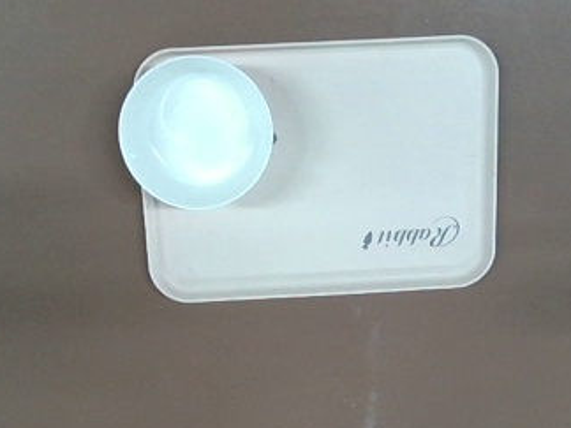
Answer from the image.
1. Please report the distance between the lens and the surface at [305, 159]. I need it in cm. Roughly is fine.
59 centimeters
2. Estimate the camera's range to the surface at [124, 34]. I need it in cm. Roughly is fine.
56 centimeters
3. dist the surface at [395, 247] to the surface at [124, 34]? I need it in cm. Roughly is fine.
29 centimeters
